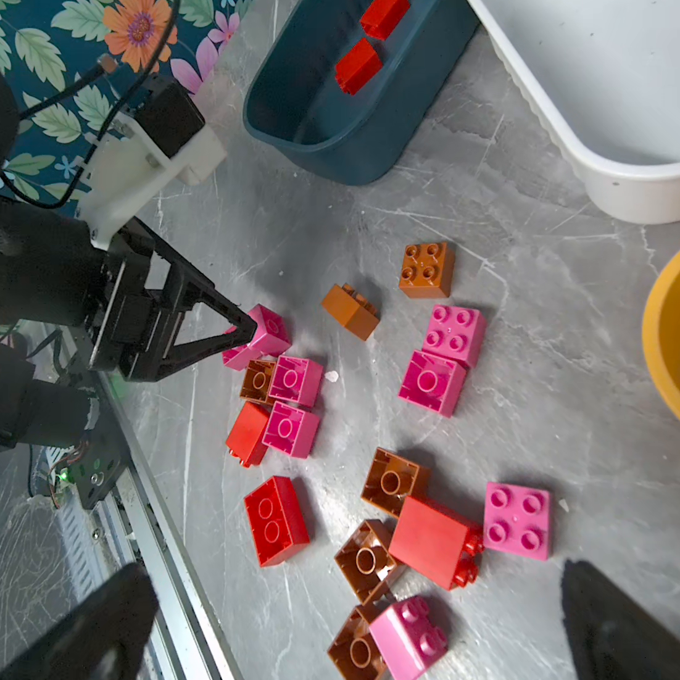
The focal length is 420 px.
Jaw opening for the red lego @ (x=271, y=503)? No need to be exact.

I'd put it at 4 centimetres.

